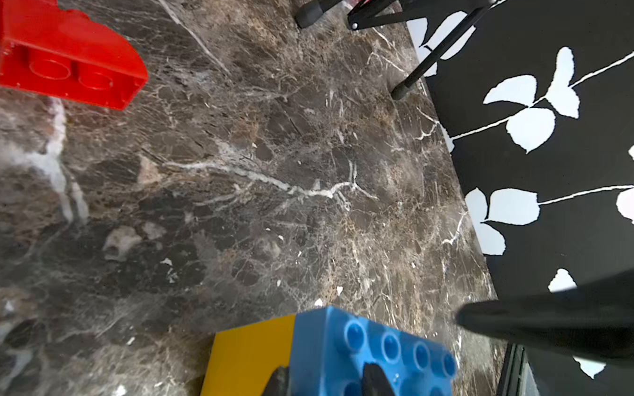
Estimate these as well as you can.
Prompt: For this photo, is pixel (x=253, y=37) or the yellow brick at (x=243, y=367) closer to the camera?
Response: Should be the yellow brick at (x=243, y=367).

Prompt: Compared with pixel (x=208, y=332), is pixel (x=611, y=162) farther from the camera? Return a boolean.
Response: true

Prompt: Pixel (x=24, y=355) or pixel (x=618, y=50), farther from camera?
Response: I'd go with pixel (x=618, y=50).

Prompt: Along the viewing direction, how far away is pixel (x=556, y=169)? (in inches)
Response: 23.7 inches.

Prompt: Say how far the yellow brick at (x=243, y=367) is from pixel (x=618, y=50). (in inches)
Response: About 29.0 inches, straight-line.

